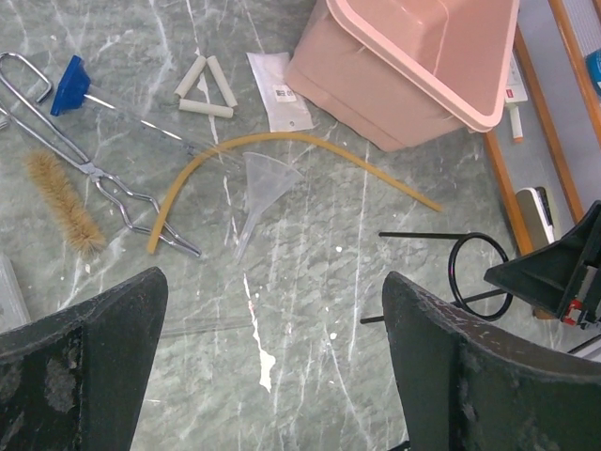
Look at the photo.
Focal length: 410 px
Input: If the image is cropped to the columns between its left edge and the small white packet @ (x=284, y=102)'s center, is the brown brush @ (x=84, y=237)'s center inside the crop?
Output: yes
Input: With image rows numbered from the top starting at zero, is the row number of the brown brush @ (x=84, y=237) smaller than that of the small white packet @ (x=284, y=102)?
Output: no
Input: Would nudging the brown brush @ (x=84, y=237) rightward in the camera's view give it more room from the amber tubing @ (x=284, y=135)?
Output: no
